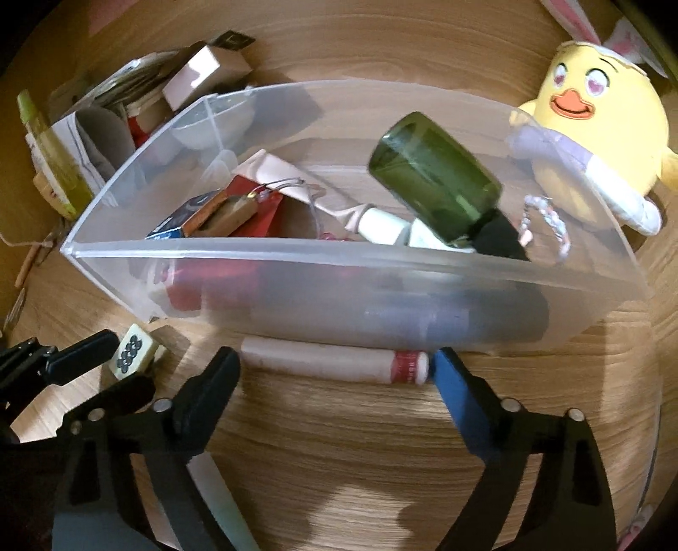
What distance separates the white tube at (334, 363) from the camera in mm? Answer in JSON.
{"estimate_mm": 107}
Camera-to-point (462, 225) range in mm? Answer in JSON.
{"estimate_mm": 103}
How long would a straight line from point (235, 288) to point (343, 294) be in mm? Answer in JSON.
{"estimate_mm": 35}
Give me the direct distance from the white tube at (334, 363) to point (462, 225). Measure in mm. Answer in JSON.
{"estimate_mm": 81}
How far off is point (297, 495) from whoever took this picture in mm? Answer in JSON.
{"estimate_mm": 86}
